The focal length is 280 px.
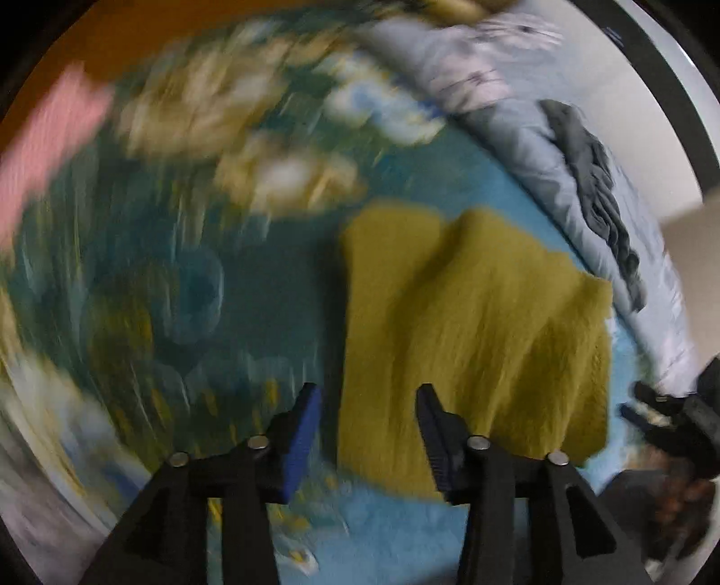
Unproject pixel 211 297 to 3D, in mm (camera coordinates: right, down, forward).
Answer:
(-99, -11, 162)

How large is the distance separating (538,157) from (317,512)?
473mm

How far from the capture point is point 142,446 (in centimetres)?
12.5

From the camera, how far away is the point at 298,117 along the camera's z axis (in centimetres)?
21.8

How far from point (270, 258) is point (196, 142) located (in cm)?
14.0

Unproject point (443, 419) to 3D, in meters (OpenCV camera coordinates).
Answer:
(0.028, 0.036, 0.088)

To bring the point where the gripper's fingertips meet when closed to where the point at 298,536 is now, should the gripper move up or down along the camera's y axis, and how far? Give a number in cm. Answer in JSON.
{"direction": "down", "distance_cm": 11.9}

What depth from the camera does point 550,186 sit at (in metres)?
0.308

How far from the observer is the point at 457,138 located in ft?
0.958

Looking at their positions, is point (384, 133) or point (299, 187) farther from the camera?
point (384, 133)

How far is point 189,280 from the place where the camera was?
0.521 ft

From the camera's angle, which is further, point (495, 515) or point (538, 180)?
point (538, 180)

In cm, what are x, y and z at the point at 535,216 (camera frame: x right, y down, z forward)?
(23.7, -13.4, 31.1)

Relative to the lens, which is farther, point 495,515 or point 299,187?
point 299,187

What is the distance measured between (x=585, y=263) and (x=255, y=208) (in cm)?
48.8

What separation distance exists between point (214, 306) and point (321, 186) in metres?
0.125

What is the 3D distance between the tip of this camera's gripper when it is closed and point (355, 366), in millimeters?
37

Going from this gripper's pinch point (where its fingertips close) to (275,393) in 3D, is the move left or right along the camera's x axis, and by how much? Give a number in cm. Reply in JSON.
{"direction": "left", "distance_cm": 5.5}

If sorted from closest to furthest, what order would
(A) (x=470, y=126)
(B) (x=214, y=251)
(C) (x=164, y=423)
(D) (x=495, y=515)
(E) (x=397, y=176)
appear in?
(D) (x=495, y=515), (C) (x=164, y=423), (B) (x=214, y=251), (E) (x=397, y=176), (A) (x=470, y=126)

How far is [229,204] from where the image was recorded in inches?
7.04

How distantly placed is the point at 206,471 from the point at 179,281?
13.9cm

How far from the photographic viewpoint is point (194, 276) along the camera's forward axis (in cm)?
16.1

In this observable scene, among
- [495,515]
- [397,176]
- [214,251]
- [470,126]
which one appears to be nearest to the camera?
[495,515]

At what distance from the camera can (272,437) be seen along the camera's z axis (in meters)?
0.080

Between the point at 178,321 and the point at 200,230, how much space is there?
2.63 inches

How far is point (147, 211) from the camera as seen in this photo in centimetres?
15.4

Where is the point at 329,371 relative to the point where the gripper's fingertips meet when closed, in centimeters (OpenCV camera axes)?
(-2.2, 0.3, 4.7)
